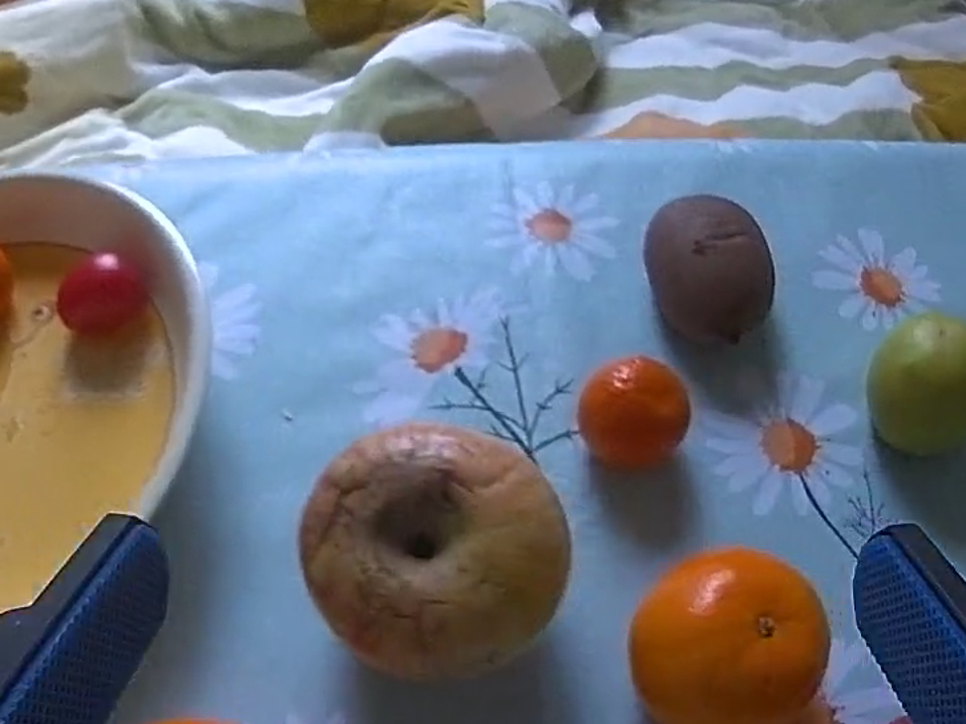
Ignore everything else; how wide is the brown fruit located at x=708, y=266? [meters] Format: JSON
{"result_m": 0.048}

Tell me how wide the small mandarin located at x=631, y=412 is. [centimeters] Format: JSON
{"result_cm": 3.8}

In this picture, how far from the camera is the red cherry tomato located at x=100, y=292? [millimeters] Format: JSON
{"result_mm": 271}

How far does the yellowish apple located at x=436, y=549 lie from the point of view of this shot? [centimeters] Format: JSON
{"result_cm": 20.0}

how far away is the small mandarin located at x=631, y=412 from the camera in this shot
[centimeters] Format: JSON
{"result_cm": 25.7}

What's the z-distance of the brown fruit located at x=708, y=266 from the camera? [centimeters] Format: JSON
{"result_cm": 29.2}

